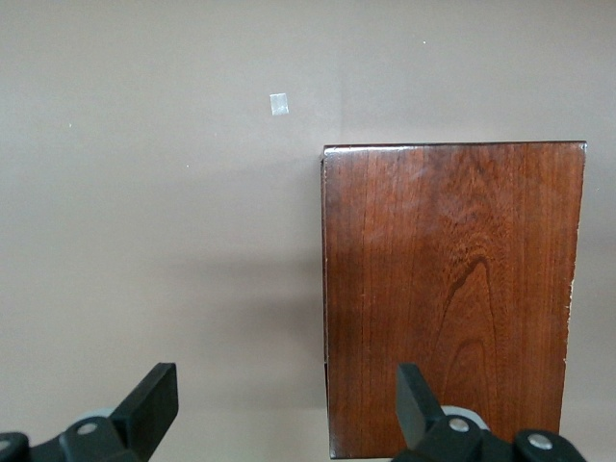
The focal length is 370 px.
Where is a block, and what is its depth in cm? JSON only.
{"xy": [449, 240], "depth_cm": 37.5}
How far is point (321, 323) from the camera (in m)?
0.61
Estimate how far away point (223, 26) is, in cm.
53.4
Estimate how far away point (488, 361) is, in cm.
39.8
